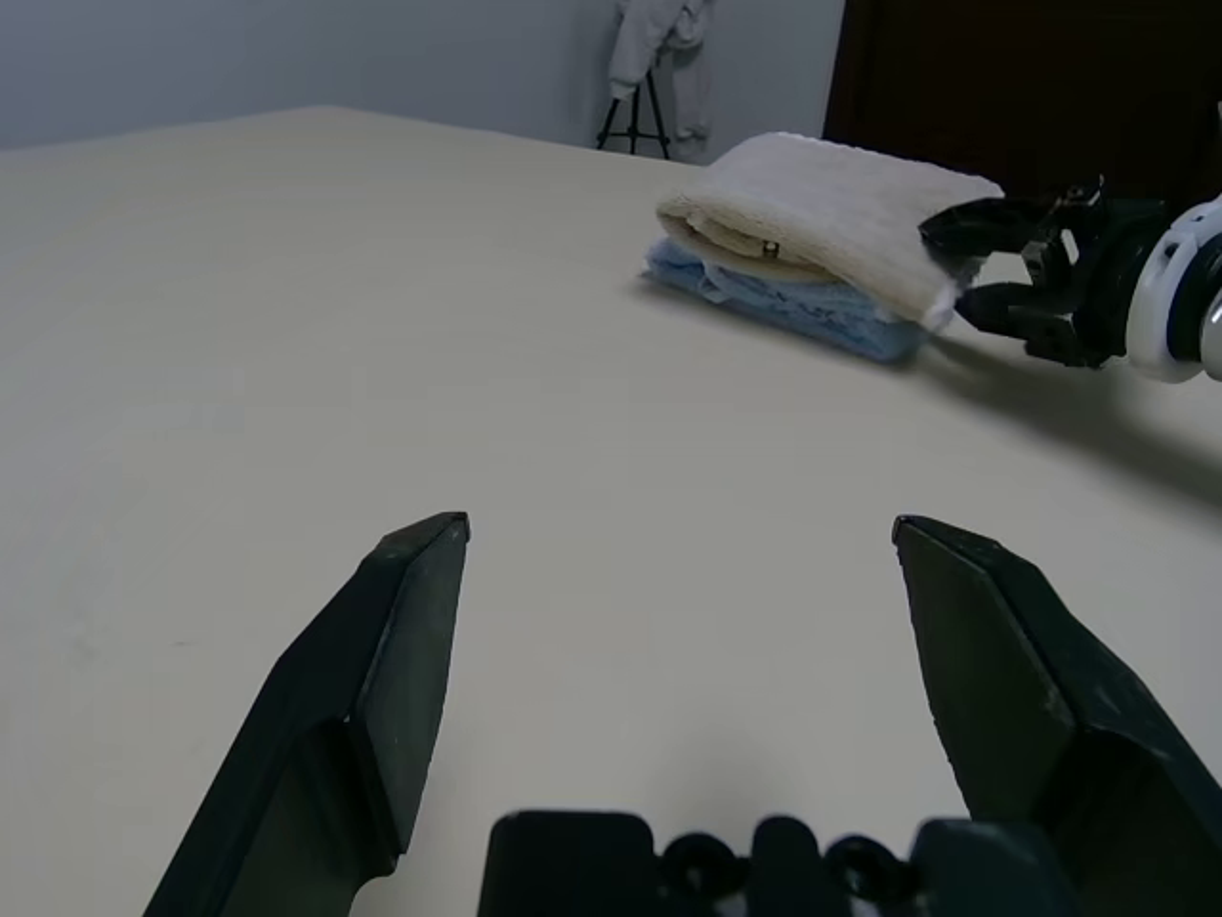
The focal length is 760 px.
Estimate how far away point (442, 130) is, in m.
0.931
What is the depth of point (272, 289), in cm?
47.7
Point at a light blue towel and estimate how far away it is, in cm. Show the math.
Location: (802, 316)
Endpoints: (651, 250), (919, 345)
Apparent span = √((919 - 651)² + (345 - 250)²) = 284 px
True span ≈ 17.5 cm
Depth = focal length · true span / apparent span = 760 · 17.5 / 284 = 46.8 cm
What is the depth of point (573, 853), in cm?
6.0
